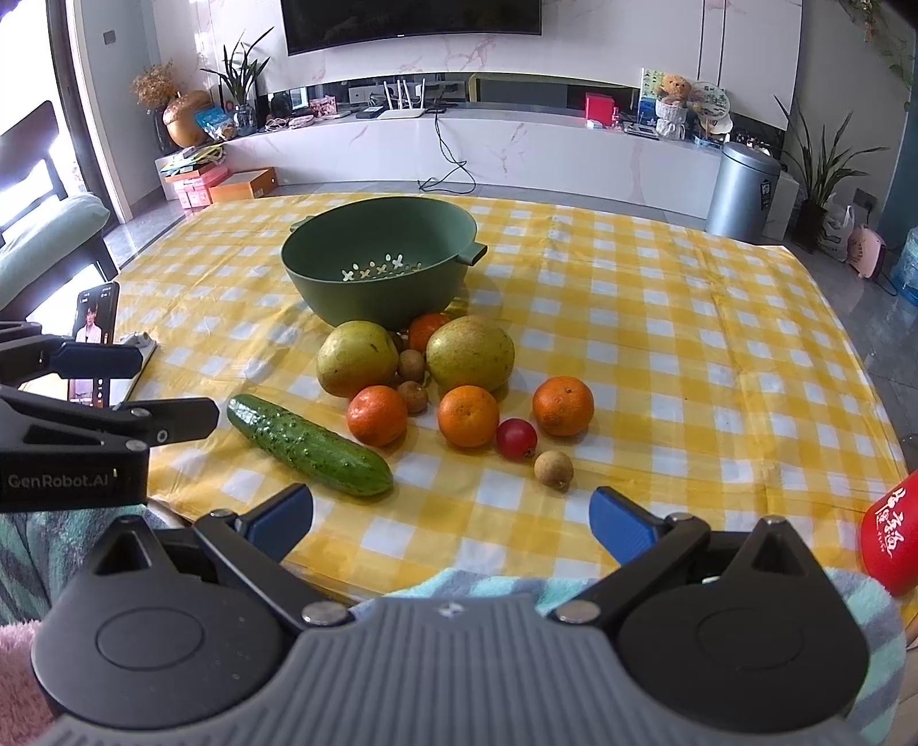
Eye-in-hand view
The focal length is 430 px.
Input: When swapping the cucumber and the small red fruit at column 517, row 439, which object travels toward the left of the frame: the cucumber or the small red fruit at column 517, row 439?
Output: the small red fruit
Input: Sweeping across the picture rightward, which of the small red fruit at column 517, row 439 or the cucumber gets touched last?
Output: the small red fruit
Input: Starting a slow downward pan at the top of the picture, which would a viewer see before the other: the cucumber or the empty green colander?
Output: the empty green colander
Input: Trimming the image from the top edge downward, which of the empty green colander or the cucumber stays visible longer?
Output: the cucumber
